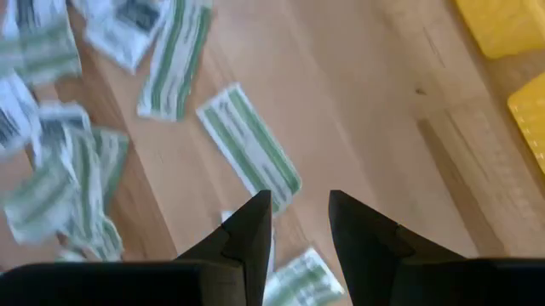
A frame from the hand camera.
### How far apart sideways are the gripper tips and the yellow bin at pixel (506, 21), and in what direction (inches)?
right: 3.7

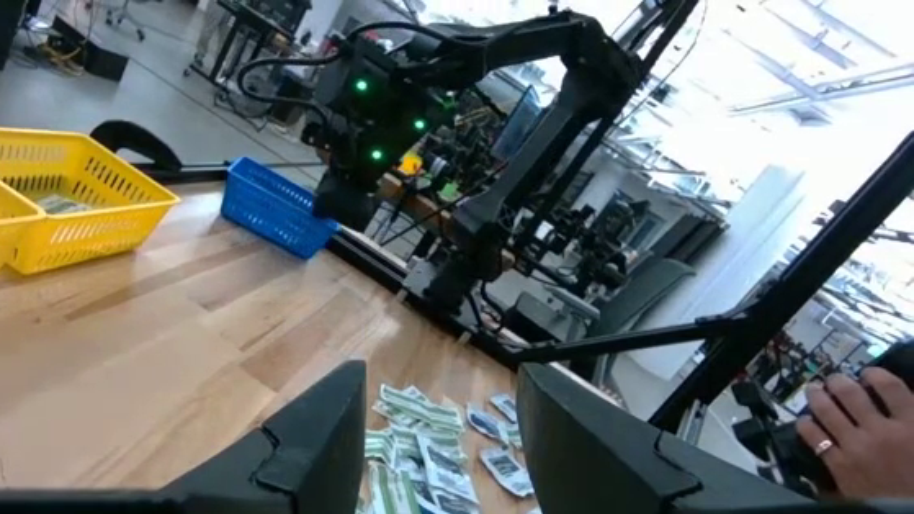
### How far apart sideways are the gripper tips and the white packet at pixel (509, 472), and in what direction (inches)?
right: 3.8

